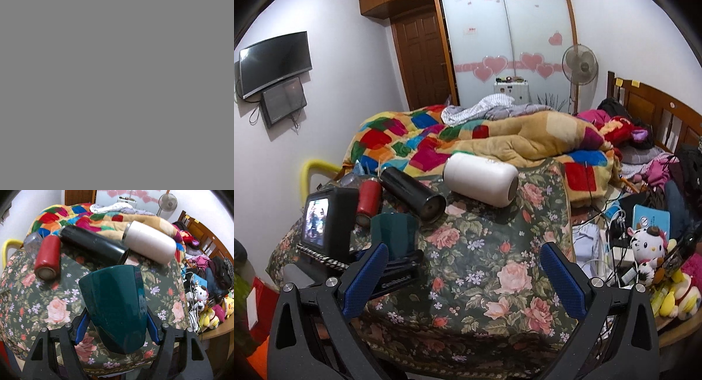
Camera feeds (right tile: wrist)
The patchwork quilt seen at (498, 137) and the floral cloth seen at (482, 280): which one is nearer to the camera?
The nearer to the camera, of the patchwork quilt seen at (498, 137) and the floral cloth seen at (482, 280), is the floral cloth.

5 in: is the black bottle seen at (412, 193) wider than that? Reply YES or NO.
NO

